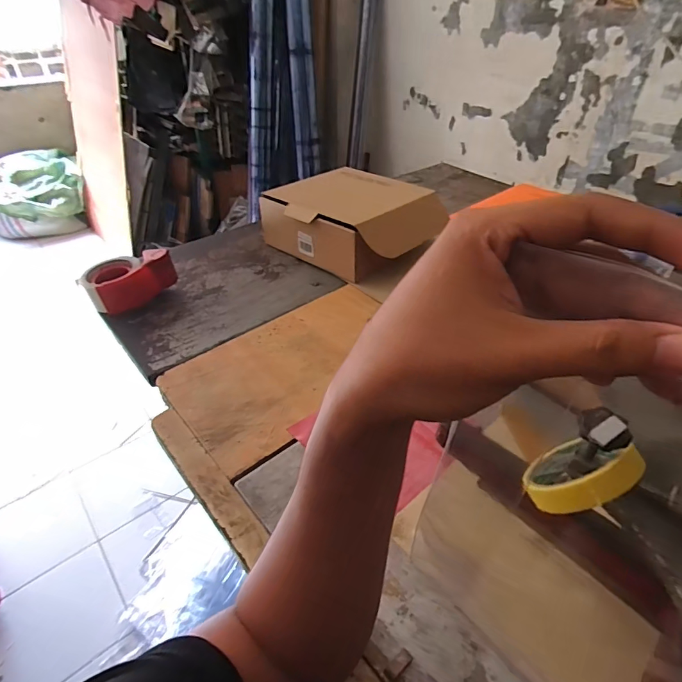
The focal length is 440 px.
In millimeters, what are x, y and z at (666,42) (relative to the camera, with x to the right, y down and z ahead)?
(946, -866, 1279)

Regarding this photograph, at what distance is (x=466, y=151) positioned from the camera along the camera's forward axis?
6.353 feet

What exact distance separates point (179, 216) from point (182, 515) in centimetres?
175.8

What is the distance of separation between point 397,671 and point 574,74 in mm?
1799

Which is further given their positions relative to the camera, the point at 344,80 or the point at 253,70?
the point at 344,80

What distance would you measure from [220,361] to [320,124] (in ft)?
6.175

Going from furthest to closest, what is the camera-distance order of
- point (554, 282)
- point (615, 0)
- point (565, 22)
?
1. point (565, 22)
2. point (615, 0)
3. point (554, 282)

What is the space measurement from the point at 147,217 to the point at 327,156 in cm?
105.7

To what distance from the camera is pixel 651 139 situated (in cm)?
140.8

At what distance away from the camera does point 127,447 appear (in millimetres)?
1658

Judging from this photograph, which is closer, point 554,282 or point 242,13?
point 554,282

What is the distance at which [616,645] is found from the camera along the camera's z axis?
38.3 centimetres

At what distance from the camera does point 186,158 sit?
2.424 m

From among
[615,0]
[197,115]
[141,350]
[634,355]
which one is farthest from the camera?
[197,115]

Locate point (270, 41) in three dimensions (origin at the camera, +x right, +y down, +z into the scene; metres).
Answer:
(-0.305, -1.290, 1.901)

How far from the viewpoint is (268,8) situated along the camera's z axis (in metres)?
1.839

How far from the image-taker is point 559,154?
163.9 centimetres

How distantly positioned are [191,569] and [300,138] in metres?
1.823

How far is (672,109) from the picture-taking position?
1335mm

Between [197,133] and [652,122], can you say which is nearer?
[652,122]

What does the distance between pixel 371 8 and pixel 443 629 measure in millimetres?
2352

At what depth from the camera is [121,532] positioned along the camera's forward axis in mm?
1395

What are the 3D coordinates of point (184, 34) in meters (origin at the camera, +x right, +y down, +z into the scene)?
(-0.677, -1.330, 1.911)
